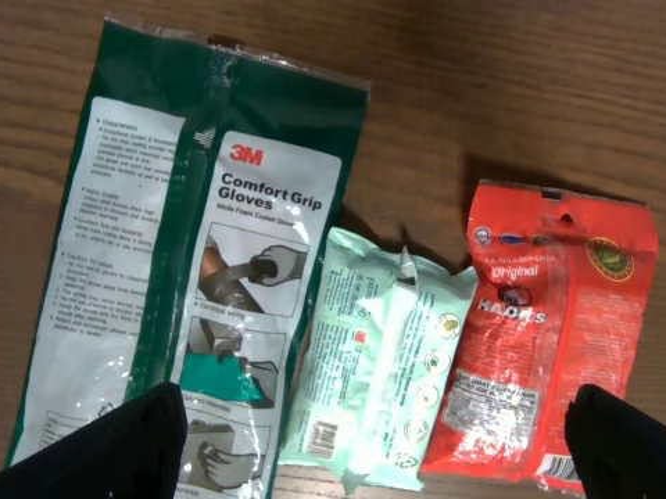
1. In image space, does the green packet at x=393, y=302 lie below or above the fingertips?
above
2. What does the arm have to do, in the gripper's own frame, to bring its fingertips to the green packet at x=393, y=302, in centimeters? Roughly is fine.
right: 1; down: 5; forward: 12
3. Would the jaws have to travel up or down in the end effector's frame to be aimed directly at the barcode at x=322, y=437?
down
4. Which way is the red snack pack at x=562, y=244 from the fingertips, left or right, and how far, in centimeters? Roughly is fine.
right: 10
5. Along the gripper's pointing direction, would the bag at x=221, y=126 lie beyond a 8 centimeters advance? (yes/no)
yes
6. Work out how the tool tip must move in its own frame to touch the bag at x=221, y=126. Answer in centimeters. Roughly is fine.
left: 8; up: 3; forward: 16
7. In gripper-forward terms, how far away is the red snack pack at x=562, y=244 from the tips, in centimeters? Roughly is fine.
14
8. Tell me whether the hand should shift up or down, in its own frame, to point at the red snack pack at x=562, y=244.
down
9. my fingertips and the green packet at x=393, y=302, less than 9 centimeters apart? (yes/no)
no
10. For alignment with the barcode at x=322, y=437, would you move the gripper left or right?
left
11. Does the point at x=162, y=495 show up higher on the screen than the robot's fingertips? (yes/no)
no
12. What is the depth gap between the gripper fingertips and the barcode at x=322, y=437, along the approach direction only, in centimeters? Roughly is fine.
9
